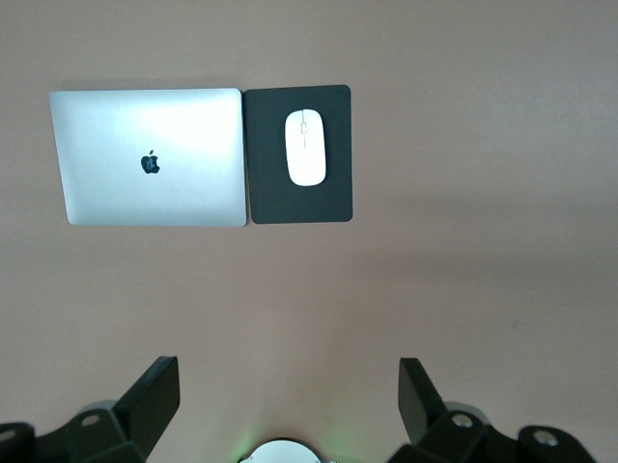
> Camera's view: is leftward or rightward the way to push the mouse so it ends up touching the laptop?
leftward
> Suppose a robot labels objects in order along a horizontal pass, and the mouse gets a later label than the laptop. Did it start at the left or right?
left
